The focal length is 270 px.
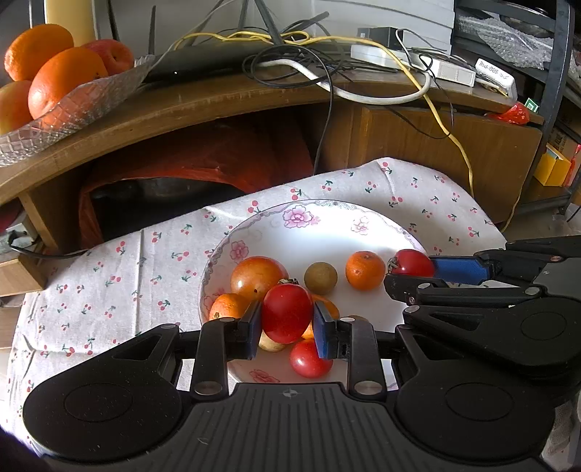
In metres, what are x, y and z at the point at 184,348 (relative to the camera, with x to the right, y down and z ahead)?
(-0.039, 0.039, 0.091)

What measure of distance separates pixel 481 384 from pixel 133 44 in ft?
2.10

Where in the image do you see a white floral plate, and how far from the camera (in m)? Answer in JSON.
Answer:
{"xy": [291, 232], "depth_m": 0.249}

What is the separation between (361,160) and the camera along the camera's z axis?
315 mm

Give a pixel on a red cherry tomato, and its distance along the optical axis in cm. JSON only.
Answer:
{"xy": [287, 309], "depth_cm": 14.2}

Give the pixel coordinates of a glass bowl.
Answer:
(73,109)

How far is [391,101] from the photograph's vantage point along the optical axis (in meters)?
0.23

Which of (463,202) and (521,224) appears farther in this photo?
(521,224)

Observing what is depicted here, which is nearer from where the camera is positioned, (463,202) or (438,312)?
(438,312)

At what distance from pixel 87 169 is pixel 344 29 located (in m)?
0.56

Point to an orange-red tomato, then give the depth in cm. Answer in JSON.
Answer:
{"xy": [254, 276], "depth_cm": 18.5}

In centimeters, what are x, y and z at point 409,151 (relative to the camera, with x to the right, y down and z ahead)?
(15.6, -12.1, 31.3)

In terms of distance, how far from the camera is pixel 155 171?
0.29 meters

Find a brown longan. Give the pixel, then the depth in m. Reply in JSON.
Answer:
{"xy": [320, 278], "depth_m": 0.206}

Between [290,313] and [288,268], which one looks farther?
[288,268]

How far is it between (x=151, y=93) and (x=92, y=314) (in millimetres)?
245

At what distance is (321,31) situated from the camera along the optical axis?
1.434ft

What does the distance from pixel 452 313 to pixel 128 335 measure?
234 mm

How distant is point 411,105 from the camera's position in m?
0.28

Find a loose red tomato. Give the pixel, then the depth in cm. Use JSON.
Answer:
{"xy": [309, 359], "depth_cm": 15.7}

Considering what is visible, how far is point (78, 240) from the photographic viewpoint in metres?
0.28

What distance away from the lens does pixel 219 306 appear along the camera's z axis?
165 mm

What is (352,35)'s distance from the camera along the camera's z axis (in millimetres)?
452
